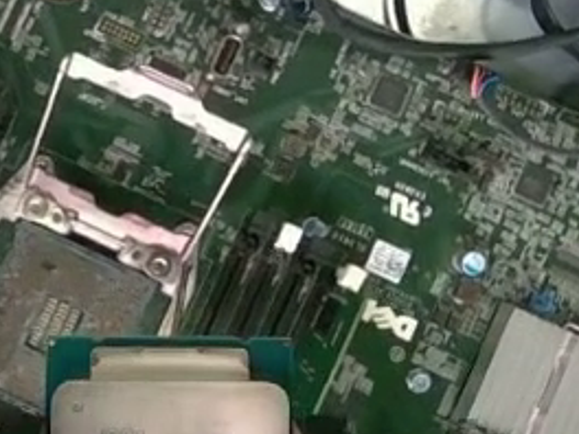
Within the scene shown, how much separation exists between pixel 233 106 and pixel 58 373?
0.532 feet

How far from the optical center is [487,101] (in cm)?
31.6

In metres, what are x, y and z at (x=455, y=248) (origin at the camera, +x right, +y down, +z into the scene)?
(0.055, 0.010, 0.319)

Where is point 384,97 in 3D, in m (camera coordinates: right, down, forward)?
(0.032, -0.042, 0.312)

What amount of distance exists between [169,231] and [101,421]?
13.7 centimetres

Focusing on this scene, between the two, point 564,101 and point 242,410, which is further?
point 564,101

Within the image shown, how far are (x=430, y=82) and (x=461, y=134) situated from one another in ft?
0.069

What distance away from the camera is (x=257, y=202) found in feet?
1.005

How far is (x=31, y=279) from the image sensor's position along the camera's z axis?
291mm

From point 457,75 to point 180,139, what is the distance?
3.90 inches

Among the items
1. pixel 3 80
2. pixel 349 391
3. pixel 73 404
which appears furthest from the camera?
pixel 349 391

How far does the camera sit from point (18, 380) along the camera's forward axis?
292 mm

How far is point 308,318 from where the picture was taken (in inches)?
11.92

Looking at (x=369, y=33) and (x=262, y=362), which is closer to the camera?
(x=262, y=362)

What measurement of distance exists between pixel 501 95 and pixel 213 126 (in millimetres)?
101

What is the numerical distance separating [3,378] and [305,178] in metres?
0.124

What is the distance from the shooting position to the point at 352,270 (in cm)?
29.1

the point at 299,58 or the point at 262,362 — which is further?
the point at 299,58

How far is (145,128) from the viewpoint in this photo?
298 millimetres

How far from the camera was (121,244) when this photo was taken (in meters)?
0.292

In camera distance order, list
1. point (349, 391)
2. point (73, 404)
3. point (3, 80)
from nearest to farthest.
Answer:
point (73, 404) → point (3, 80) → point (349, 391)

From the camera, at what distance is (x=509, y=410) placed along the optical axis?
0.314 metres

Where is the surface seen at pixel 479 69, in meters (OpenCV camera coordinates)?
(0.061, -0.049, 0.299)
